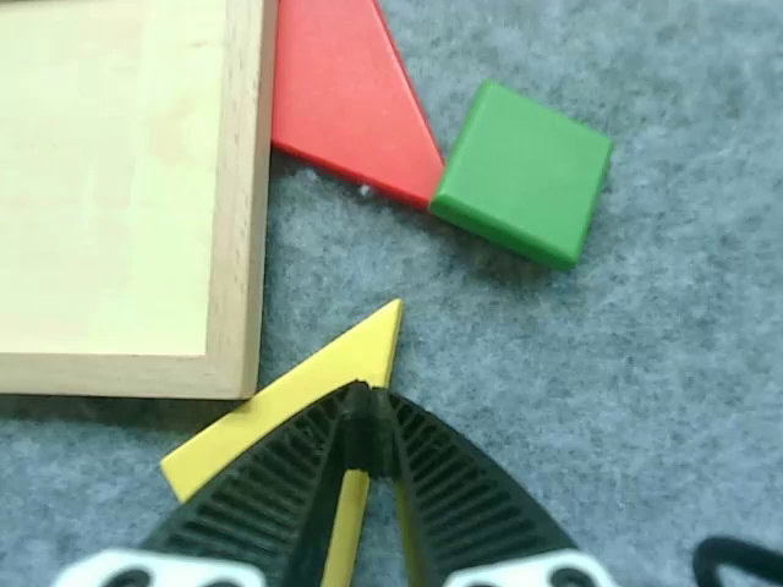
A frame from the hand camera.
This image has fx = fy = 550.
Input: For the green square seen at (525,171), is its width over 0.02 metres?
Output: Yes.
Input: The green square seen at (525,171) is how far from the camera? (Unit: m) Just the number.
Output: 0.125
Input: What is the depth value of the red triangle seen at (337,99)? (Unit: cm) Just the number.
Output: 14.1
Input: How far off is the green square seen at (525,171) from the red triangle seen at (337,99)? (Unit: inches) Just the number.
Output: 2.0
